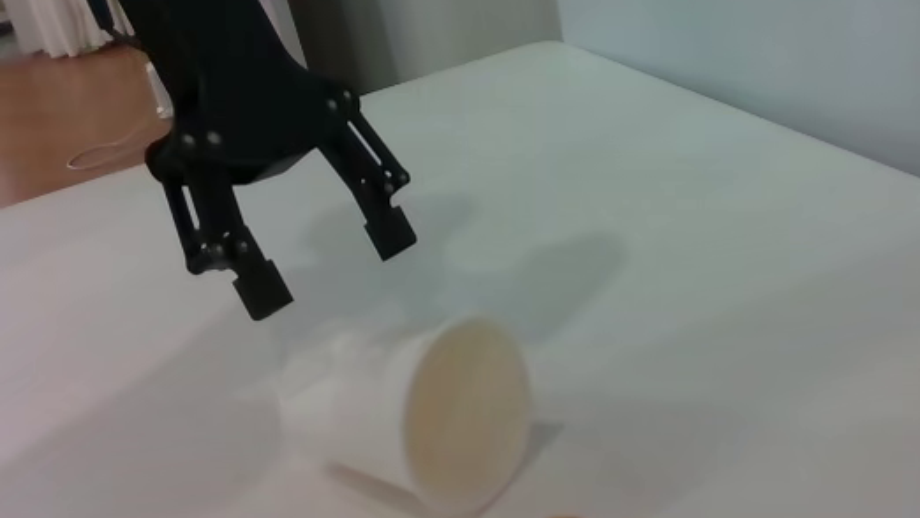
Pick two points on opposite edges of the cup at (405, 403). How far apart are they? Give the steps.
Actual span ≈ 5.8 cm
Endpoints: (398, 336), (415, 497)
Span in pixels = √((415 - 398)² + (497 - 336)²) = 162 px
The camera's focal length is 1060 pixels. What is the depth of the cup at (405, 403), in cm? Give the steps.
Distance from the camera = focal length × actual span / span in pixels = 1060 × 5.8 / 162 = 38.0 cm
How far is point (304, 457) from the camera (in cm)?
46.1
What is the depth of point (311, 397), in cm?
41.7
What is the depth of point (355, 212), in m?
0.683
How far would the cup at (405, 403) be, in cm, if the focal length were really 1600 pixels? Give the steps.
Distance from the camera = focal length × actual span / span in pixels = 1600 × 5.8 / 162 = 57.3 cm
